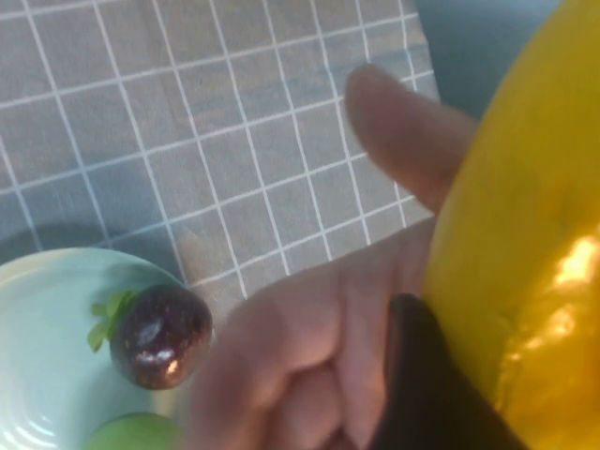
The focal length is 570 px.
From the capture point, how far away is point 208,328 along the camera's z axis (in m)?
0.354

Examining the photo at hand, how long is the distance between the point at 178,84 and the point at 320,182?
129 millimetres

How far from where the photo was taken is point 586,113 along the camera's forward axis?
2.81 inches

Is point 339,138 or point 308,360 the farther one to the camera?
point 339,138

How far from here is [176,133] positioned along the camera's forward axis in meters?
0.387

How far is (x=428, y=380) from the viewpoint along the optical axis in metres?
0.081

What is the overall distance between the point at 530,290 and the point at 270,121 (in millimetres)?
358

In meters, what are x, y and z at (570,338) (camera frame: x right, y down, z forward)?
(0.040, 0.015, 0.085)

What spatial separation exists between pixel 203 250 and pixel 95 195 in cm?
8.2

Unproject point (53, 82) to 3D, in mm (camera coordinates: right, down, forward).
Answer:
(-148, -94, 349)

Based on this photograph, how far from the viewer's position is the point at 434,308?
0.302ft

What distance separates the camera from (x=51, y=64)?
0.347m

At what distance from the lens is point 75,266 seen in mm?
354

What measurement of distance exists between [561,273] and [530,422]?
27 millimetres

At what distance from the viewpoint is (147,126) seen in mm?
377

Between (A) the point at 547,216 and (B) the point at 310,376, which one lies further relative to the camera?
(B) the point at 310,376

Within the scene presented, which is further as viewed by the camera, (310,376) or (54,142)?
(54,142)

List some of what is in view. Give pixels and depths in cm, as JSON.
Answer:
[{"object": "banana", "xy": [524, 233], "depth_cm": 7.8}]
